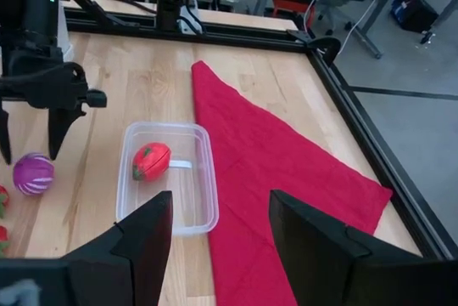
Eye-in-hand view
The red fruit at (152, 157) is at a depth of 0.373 meters.
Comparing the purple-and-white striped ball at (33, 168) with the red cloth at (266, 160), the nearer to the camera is the purple-and-white striped ball.
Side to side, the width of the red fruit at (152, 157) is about 0.050 meters.
